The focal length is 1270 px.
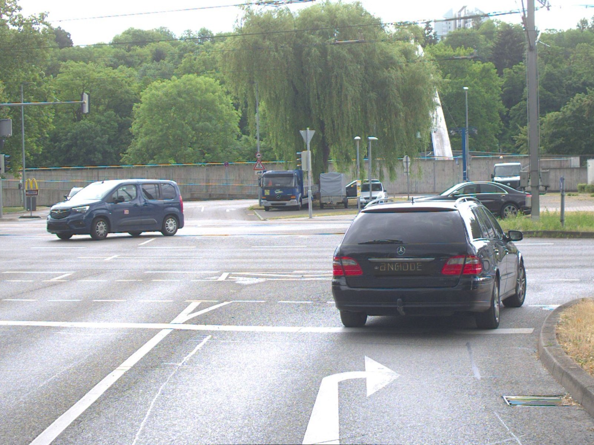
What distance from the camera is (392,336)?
14103mm

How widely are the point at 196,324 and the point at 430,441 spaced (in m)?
7.45

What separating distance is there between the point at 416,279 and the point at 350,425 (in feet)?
16.2

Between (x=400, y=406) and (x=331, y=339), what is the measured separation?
14.0ft

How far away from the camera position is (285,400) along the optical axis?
973 cm

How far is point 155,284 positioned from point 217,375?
11.2 meters

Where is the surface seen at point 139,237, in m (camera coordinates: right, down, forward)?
(-4.69, 0.45, 37.81)

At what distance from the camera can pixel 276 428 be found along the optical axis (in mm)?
8485

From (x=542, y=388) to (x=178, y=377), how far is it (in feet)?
10.1

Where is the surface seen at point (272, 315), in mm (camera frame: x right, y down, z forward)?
(-313, 1193, 16454)

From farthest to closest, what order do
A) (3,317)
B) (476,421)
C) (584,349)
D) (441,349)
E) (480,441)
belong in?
(3,317), (441,349), (584,349), (476,421), (480,441)

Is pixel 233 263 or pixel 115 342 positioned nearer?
pixel 115 342

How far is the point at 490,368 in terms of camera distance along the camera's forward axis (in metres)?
11.4

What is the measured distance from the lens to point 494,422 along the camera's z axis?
8.88m

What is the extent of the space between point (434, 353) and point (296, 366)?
5.40 ft

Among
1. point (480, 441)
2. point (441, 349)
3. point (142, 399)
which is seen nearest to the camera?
point (480, 441)

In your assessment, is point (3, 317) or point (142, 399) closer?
point (142, 399)

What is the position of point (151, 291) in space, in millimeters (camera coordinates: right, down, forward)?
(-2331, 1091, 20340)

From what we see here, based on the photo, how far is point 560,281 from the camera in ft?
70.9

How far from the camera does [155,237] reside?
37.8 m

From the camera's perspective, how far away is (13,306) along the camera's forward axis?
59.0ft

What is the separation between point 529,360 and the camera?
1205 cm

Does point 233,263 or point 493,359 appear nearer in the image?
point 493,359
